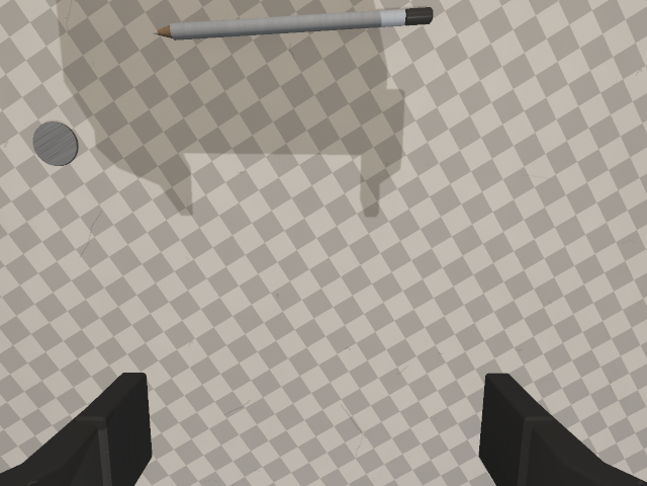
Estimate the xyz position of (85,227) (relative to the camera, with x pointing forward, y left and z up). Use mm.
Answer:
(198, 129, 8)

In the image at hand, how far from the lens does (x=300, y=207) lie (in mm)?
198

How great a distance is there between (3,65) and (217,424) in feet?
0.733

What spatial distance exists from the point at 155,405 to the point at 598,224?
0.274 metres

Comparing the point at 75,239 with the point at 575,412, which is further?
the point at 575,412

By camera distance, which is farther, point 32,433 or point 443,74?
point 32,433

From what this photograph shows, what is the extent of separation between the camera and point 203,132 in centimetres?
19.1

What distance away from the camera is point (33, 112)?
18.8cm

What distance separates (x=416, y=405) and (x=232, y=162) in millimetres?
176

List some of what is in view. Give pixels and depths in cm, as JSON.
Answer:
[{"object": "coin", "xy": [56, 144], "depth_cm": 18.9}, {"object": "pen", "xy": [297, 23], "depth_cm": 17.7}]

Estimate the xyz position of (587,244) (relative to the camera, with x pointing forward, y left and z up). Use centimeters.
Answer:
(20.4, -14.8, -0.1)

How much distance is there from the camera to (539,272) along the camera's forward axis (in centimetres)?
20.6

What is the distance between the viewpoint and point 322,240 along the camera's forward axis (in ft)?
0.660

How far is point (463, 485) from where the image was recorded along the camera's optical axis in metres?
0.227

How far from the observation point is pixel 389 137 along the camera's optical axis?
7.59 inches

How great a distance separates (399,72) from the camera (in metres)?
0.188

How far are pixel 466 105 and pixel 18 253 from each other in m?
0.254
